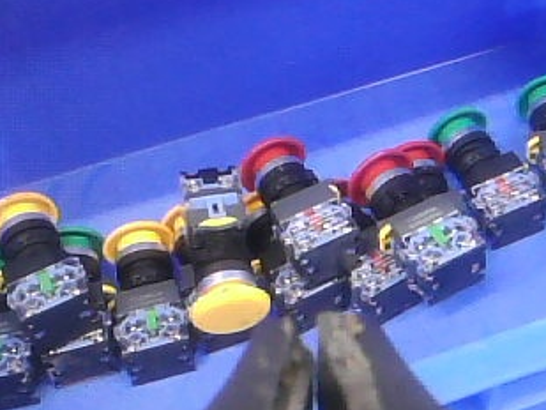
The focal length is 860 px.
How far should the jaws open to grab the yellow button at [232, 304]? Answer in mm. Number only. 37
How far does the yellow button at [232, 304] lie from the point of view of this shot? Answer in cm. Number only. 40.2
